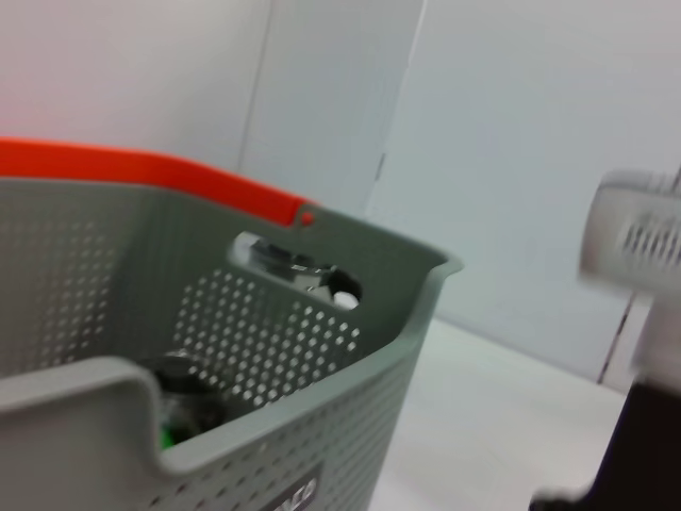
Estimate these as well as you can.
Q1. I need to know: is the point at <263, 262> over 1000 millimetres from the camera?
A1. no

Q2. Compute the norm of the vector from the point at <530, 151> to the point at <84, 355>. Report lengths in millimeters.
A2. 632

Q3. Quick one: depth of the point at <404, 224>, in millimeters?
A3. 960

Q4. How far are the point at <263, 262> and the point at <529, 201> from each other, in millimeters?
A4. 439

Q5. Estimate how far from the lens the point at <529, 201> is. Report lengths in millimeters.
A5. 876

